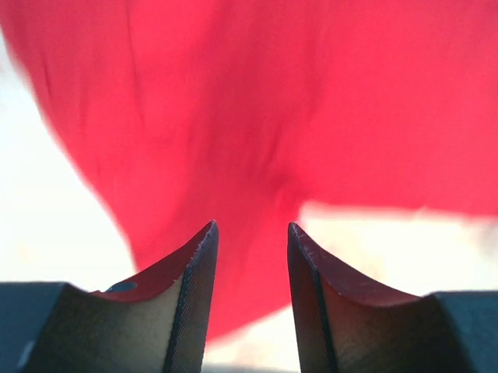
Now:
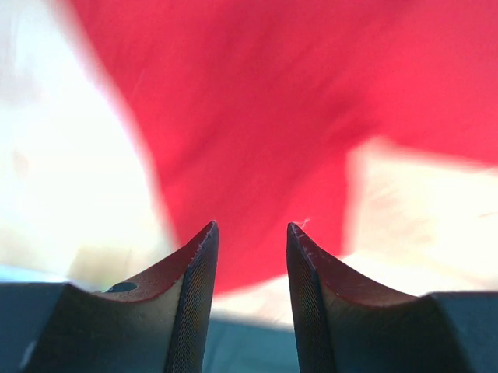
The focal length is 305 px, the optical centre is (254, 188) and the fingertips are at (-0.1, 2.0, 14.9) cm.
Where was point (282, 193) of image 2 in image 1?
[242, 255]
